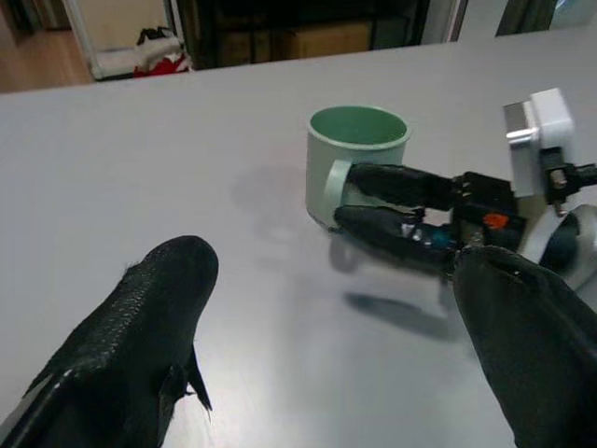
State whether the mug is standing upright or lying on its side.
The mug is standing upright.
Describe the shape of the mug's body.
Roughly cylindrical, with a round rim
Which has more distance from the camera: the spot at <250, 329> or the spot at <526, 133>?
the spot at <250, 329>
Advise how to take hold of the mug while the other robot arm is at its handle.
Grip the mug gently by the side away from its handle, keeping clear of the other arm's fingers.
